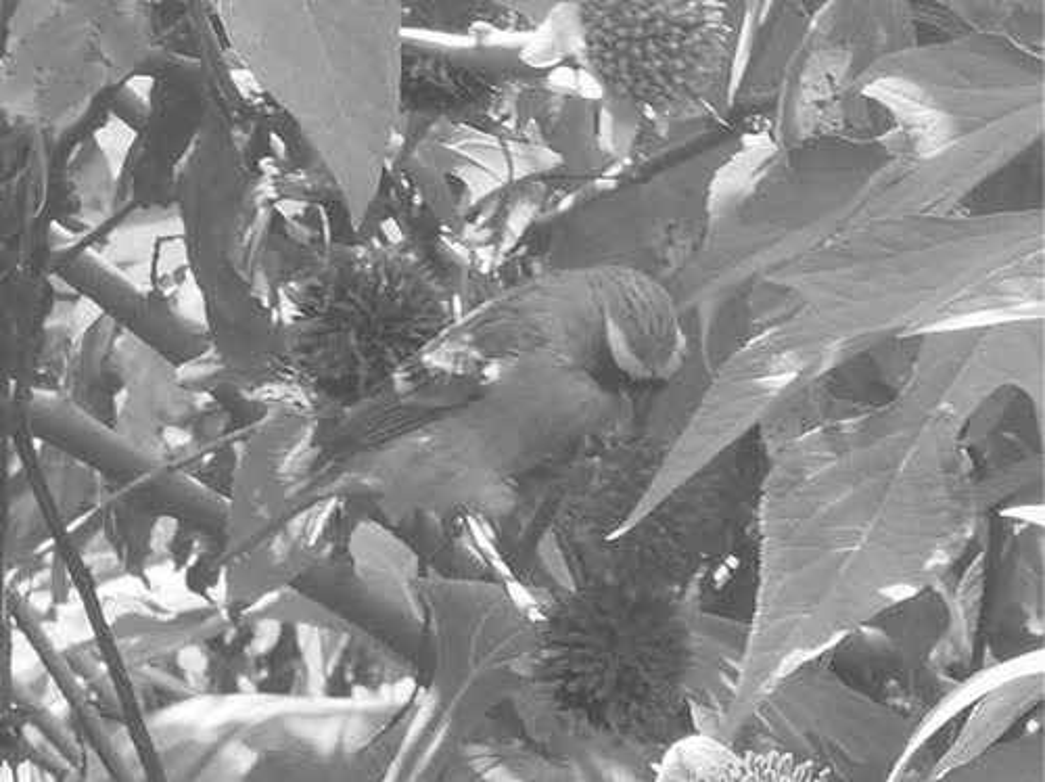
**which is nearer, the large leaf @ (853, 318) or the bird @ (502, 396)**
Depth-wise, of the large leaf @ (853, 318) and the bird @ (502, 396), the nearer is the large leaf.

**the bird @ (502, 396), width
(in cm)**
The bird @ (502, 396) is roughly 4.3 centimeters across.

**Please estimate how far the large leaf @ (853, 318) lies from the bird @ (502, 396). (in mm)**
From the large leaf @ (853, 318) to the bird @ (502, 396) it is 234 millimeters.

